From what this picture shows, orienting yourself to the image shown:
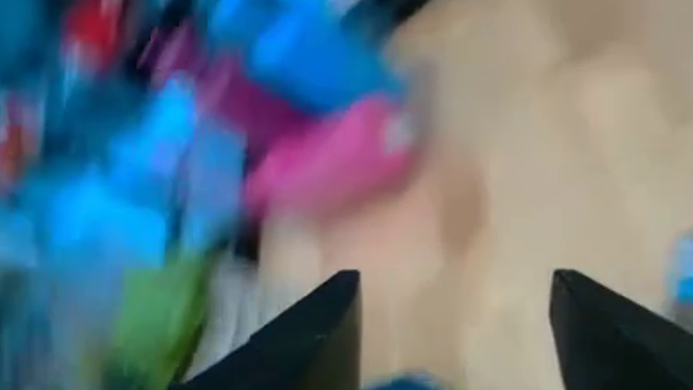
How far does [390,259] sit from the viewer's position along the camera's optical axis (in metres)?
0.478

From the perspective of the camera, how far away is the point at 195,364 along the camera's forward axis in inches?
15.67

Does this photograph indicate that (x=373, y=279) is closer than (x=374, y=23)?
Yes

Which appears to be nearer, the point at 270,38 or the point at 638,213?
the point at 638,213

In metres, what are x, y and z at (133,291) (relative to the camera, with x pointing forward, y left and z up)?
(0.434, 0.154, -0.071)

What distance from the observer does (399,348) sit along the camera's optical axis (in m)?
0.426

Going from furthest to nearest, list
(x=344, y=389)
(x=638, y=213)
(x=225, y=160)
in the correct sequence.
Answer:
(x=225, y=160) > (x=638, y=213) > (x=344, y=389)

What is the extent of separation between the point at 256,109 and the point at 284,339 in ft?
1.649

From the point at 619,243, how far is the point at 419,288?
15.8 cm

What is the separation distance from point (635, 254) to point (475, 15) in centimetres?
30.9

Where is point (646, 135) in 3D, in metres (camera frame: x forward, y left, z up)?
(0.353, -0.193, 0.038)

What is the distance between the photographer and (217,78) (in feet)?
1.806

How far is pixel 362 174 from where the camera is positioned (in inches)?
19.28

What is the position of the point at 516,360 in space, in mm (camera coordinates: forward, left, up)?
(350, -106, -103)

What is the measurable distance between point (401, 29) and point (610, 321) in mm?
587

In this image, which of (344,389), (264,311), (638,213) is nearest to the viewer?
(344,389)

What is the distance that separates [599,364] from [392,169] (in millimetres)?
408

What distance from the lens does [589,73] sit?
1.350 feet

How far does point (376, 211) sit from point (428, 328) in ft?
0.449

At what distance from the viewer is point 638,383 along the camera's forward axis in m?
0.070

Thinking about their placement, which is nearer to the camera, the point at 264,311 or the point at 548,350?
the point at 548,350

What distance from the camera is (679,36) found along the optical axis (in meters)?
0.367

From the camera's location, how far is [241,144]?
23.36 inches
